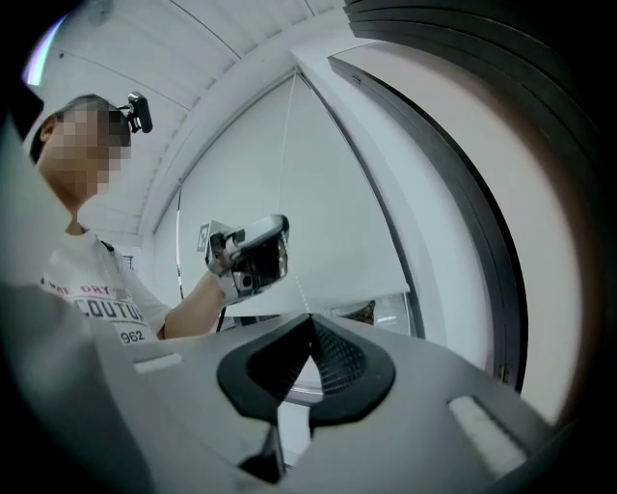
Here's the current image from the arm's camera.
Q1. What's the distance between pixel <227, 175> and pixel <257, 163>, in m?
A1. 0.313

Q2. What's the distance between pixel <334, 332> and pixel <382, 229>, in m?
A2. 0.425

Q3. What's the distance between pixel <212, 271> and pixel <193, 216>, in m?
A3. 1.258

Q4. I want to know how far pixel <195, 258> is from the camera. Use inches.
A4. 37.9

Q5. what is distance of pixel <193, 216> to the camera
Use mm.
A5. 1056

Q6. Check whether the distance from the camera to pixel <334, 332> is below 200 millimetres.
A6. Yes

